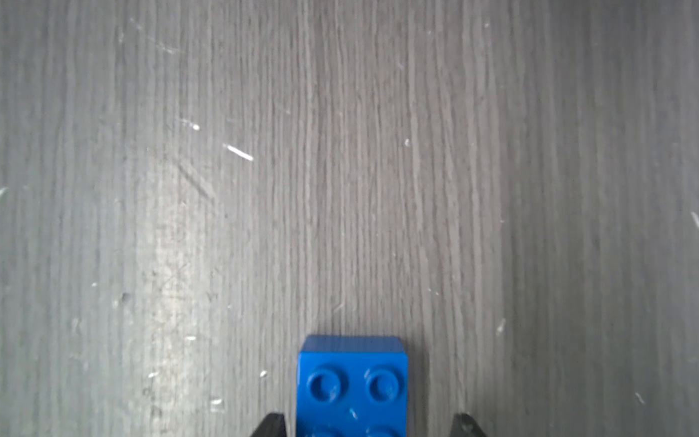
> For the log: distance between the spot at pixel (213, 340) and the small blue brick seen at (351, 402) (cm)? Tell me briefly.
5 centimeters or so.
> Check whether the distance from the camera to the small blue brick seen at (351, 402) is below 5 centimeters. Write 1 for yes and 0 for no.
0
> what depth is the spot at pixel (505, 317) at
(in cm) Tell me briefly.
About 11 centimeters.
